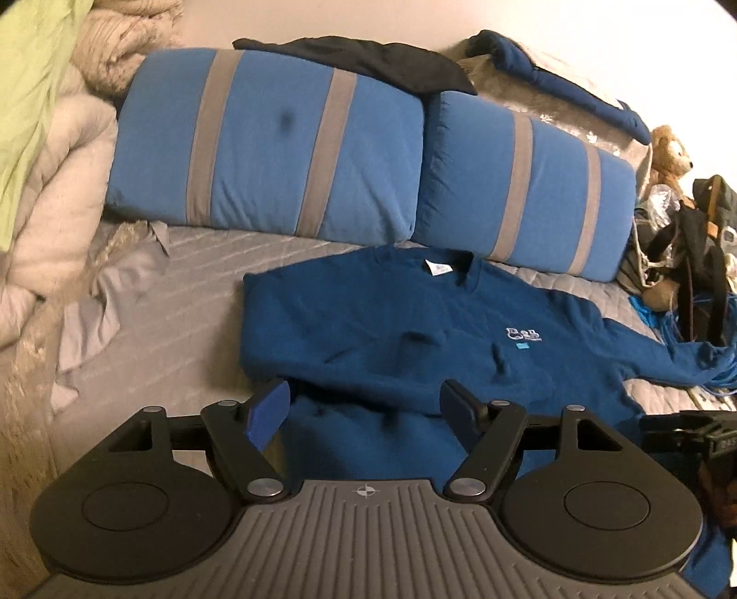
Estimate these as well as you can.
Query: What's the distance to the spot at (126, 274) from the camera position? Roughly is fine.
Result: about 0.39 metres
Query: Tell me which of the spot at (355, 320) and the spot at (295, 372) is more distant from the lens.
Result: the spot at (355, 320)
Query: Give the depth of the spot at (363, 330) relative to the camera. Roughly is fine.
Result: about 0.40 metres
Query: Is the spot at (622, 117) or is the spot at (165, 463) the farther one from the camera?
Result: the spot at (622, 117)
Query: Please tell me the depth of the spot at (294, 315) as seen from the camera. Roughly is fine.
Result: about 0.40 metres
